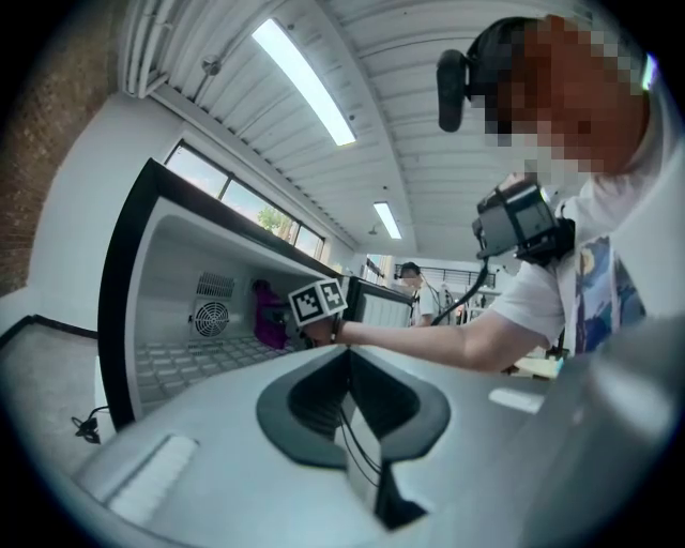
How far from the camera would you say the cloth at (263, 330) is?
Around 13.5 in

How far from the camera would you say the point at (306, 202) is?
Around 113.4 in

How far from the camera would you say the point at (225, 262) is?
Around 12.1 in

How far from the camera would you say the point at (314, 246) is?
Around 149.4 in

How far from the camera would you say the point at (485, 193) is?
Around 63.3 in

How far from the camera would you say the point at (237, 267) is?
Around 13.2 in

